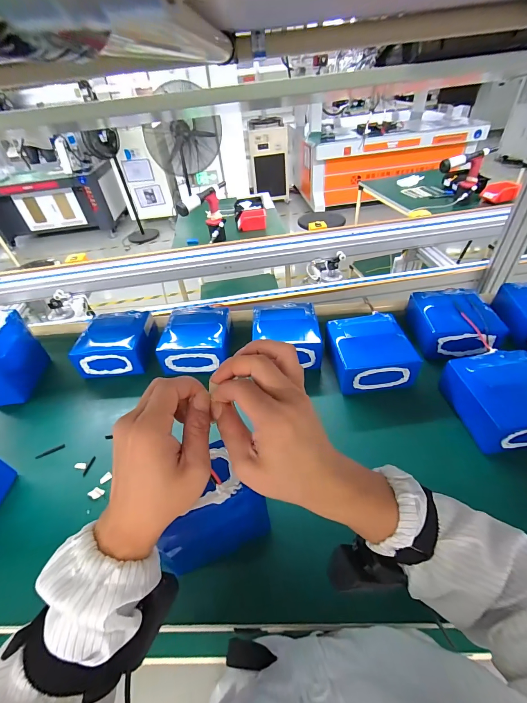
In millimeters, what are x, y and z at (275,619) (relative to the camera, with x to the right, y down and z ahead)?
(16, 345, 398)

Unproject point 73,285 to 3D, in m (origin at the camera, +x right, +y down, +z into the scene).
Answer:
(-0.923, -0.321, 1.509)

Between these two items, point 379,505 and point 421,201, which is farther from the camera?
point 421,201

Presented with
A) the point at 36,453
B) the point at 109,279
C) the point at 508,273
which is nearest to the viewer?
the point at 36,453

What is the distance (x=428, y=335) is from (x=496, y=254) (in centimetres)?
59.7

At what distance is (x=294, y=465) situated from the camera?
0.732 ft

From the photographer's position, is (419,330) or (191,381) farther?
(419,330)

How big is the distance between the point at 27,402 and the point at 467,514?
0.80m

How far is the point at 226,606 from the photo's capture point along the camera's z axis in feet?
1.33

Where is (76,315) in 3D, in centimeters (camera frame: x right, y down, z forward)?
(-80.4, -15.6, 133.3)

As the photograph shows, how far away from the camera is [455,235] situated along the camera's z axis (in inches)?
48.89

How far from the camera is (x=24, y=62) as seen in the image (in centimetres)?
54.6

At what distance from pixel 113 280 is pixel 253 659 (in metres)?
1.52

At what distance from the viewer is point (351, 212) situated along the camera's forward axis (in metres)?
2.06

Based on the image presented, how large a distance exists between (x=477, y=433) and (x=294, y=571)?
1.168ft

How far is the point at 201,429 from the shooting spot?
0.805 feet

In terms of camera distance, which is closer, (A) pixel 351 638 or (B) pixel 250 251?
(A) pixel 351 638

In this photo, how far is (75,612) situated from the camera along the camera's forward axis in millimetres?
196

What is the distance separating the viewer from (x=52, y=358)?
77.2 cm

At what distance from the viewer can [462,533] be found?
263 mm

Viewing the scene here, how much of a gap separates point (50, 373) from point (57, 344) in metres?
0.11

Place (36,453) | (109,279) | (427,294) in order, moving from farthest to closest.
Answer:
1. (109,279)
2. (427,294)
3. (36,453)

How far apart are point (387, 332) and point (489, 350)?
173 mm
